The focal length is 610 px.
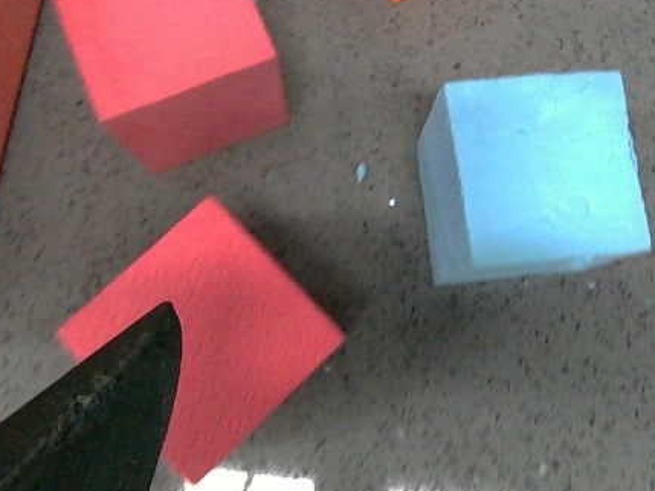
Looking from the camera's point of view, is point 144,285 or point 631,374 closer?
point 144,285

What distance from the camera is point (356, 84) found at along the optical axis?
0.819 ft

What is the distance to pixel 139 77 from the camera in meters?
0.188

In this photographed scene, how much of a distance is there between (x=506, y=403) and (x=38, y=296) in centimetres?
17.8

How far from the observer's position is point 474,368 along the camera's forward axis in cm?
22.7

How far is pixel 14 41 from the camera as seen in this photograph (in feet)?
0.783

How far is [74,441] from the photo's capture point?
73mm

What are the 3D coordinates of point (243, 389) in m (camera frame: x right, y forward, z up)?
(-0.023, 0.171, -0.039)

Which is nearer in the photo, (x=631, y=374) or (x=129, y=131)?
(x=129, y=131)

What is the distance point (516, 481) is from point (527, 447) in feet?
0.041

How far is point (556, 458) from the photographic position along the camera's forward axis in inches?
8.71

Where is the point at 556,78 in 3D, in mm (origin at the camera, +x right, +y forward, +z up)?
(74, 188, 54)

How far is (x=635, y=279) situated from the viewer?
0.234m

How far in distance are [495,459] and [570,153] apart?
0.375 feet

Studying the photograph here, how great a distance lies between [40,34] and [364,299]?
17.3cm

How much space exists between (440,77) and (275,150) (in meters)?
0.076

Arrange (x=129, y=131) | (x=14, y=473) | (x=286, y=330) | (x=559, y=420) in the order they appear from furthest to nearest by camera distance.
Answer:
1. (x=559, y=420)
2. (x=129, y=131)
3. (x=286, y=330)
4. (x=14, y=473)

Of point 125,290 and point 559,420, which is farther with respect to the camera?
point 559,420

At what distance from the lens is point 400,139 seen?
0.805 ft

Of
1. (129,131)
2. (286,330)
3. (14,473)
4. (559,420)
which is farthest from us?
(559,420)

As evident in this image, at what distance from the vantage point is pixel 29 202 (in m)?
0.241

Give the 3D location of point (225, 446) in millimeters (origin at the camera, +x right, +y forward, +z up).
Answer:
(-27, 168, -54)

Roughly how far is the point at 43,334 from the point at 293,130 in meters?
0.120
